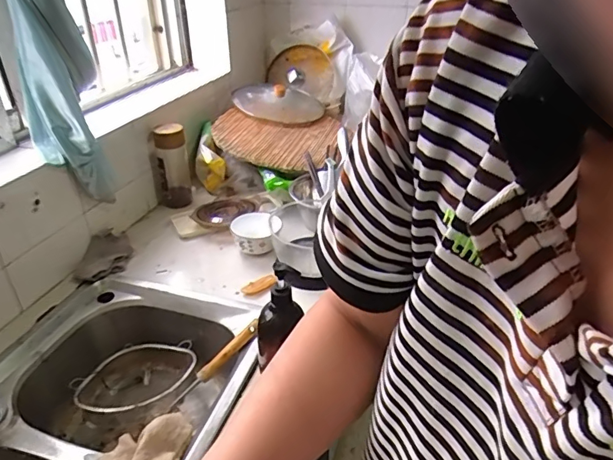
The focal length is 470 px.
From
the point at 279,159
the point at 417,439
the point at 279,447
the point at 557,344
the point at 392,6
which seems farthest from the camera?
the point at 392,6

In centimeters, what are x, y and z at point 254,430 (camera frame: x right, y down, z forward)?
(-3.8, 14.8, 34.6)

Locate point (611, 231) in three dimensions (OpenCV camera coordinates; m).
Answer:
(0.118, 0.001, 0.182)

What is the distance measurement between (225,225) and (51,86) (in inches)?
17.50

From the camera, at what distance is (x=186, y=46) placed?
56.68 inches

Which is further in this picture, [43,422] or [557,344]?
[43,422]

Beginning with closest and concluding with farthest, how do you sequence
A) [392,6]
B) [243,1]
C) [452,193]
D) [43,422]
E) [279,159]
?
[452,193], [43,422], [279,159], [243,1], [392,6]

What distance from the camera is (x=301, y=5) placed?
1.563 metres

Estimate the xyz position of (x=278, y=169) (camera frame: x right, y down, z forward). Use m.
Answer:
(-0.069, -0.148, 1.154)

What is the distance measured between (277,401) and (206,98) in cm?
113.9

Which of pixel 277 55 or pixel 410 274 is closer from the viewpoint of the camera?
pixel 410 274

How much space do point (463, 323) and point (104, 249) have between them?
913 millimetres

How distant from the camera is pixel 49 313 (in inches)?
33.91

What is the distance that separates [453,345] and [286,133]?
43.38 inches

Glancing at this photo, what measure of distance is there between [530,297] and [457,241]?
5.9cm

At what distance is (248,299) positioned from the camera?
2.918 feet

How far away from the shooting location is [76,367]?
83.3 cm

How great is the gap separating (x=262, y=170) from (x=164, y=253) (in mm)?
314

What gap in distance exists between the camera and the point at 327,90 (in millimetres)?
1602

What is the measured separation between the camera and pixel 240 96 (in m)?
1.415

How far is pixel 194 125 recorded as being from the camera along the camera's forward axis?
131.4cm

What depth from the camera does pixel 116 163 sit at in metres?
1.055

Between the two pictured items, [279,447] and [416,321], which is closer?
[416,321]
